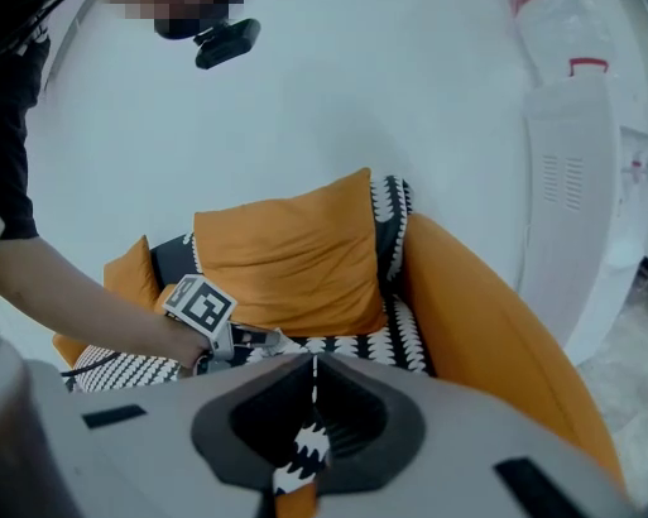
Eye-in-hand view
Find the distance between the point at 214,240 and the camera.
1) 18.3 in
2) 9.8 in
1) 18.3 in

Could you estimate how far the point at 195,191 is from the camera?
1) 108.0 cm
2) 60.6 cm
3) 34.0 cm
2) 60.6 cm

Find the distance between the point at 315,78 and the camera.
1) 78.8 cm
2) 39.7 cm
2) 39.7 cm

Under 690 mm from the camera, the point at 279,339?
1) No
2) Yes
2) Yes

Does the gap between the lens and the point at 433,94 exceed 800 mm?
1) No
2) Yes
1) No

